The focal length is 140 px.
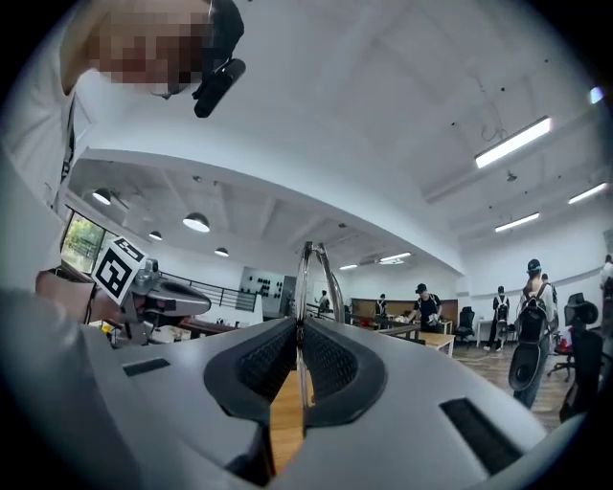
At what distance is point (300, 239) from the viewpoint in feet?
18.786

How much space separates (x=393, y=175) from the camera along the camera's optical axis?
2.232 metres

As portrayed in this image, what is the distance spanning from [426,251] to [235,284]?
6.611m

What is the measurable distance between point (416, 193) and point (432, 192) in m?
0.538

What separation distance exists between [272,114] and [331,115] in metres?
0.867

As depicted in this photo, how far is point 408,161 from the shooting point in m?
2.079

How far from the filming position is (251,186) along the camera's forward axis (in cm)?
121.1

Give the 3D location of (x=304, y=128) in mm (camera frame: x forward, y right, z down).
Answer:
(1611, -20, -1546)

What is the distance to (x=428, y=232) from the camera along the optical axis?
7.577 ft

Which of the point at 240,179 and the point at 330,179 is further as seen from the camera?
the point at 330,179

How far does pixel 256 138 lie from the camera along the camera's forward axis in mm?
1250

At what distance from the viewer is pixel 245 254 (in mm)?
6253

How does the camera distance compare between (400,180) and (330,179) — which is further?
(400,180)

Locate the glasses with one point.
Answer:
[303,277]

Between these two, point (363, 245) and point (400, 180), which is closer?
point (400, 180)

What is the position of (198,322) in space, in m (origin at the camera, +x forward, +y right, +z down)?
(0.775, -0.720, 0.524)

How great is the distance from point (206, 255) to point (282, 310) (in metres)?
4.370

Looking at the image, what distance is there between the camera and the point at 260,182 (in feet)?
3.809
